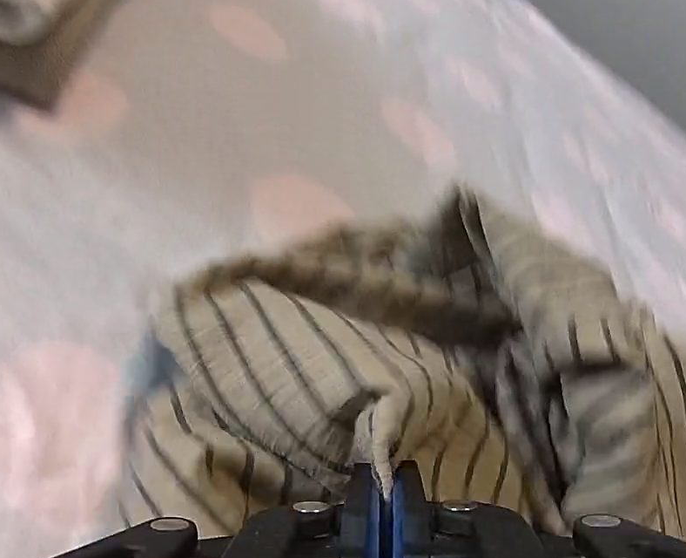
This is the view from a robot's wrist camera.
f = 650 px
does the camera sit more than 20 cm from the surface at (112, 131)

Yes.

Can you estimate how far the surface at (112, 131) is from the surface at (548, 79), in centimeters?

62.0 cm.

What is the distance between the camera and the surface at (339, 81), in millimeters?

453 mm.

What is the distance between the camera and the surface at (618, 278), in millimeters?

508 mm.

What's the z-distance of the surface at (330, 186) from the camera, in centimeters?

36.8 cm.

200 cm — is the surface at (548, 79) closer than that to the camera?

Yes.

